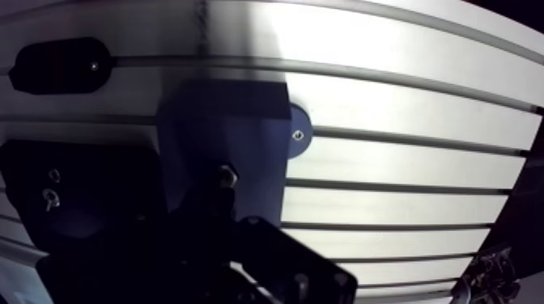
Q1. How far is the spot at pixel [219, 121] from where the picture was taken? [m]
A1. Around 0.164 metres

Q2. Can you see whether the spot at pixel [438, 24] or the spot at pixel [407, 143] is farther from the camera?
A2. The spot at pixel [407, 143]

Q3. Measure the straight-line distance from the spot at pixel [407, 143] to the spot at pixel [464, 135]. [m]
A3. Around 0.058 metres

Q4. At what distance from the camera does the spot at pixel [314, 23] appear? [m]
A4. Around 0.198 metres

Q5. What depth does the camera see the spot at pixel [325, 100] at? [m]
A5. Around 0.227 metres

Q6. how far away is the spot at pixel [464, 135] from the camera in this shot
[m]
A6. Around 0.238 metres

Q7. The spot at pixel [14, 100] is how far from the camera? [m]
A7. Around 0.223 metres

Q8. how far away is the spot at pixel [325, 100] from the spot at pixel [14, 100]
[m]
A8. Around 0.291 metres

